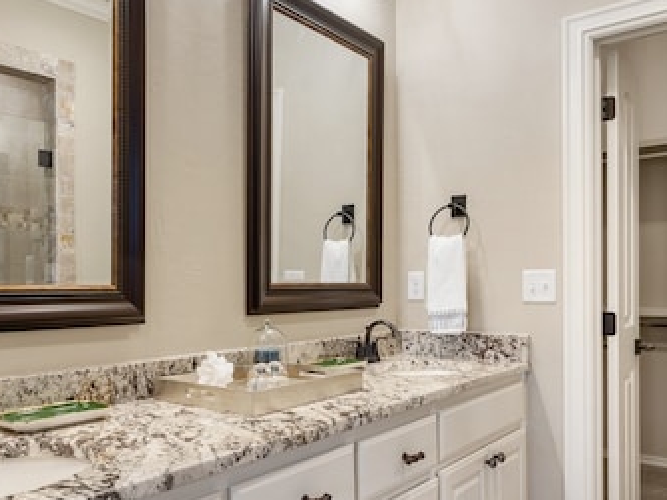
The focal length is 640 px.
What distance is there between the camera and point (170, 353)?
177cm

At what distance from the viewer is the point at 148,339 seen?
5.60ft

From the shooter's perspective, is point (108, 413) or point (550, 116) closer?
point (108, 413)

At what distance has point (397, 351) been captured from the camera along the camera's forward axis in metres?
2.67

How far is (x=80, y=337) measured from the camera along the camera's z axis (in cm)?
155

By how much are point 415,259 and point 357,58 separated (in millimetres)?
846

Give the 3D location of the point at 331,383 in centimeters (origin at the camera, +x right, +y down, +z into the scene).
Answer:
(-1, 35, 169)

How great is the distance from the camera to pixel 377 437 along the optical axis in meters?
1.57

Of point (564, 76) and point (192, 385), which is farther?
point (564, 76)

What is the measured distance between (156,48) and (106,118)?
0.90ft

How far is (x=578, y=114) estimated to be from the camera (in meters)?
2.34

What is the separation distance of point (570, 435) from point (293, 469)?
1.40 metres

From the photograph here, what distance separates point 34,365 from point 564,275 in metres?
1.77

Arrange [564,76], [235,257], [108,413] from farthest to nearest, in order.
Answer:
[564,76], [235,257], [108,413]

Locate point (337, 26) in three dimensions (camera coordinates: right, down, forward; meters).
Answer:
(0.01, -0.83, 2.41)

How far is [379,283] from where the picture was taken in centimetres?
260

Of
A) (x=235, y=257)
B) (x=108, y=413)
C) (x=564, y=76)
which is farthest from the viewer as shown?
(x=564, y=76)

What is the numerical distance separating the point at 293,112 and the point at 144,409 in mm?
1152

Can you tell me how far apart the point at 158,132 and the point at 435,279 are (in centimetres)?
124

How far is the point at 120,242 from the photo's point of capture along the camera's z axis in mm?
1623

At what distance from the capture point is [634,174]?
2.66 metres

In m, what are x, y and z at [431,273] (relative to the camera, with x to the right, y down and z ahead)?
(0.37, 0.09, 2.52)

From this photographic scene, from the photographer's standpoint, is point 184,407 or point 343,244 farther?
point 343,244
